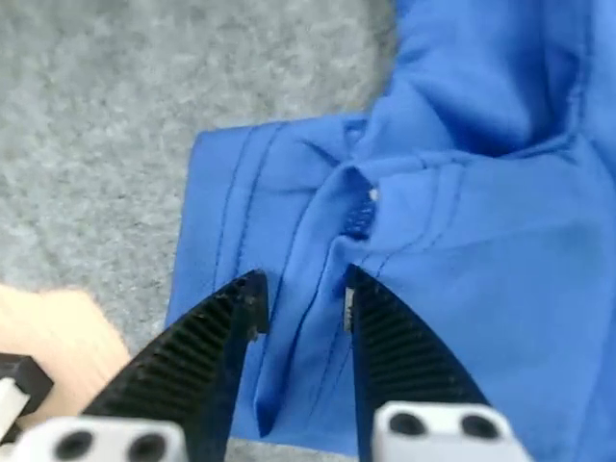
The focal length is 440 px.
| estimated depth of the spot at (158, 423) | 78 millimetres |
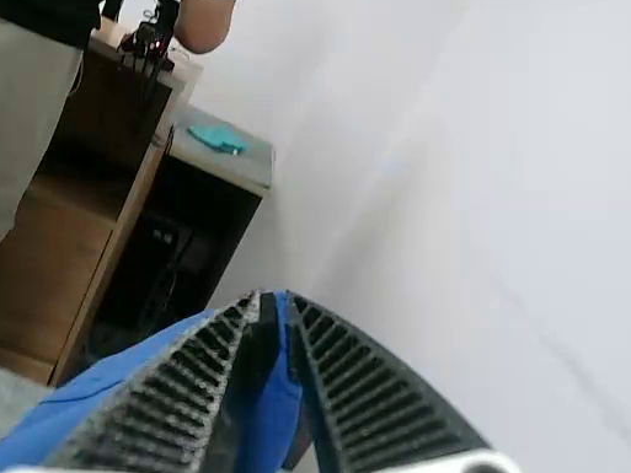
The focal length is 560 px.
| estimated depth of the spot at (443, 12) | 1435 millimetres |
